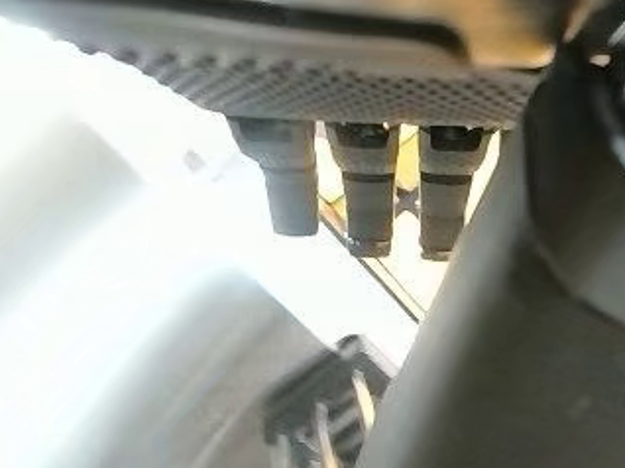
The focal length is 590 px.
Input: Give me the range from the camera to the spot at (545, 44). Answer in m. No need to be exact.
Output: 0.06 m
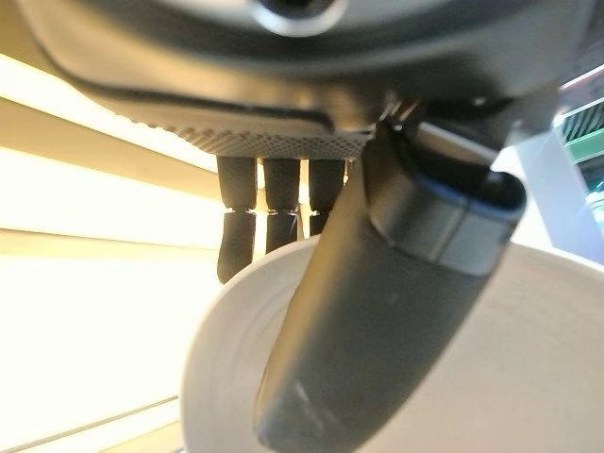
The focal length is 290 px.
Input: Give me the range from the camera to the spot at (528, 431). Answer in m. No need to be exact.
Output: 0.12 m
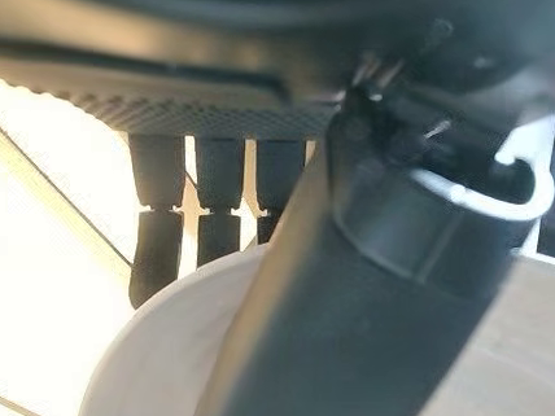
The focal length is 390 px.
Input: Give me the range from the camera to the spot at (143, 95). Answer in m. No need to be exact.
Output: 0.06 m
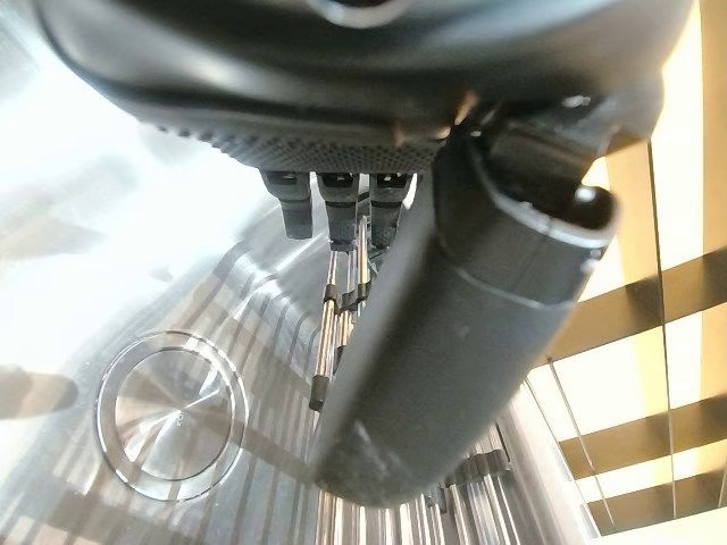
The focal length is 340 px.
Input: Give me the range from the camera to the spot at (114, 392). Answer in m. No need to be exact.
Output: 0.26 m
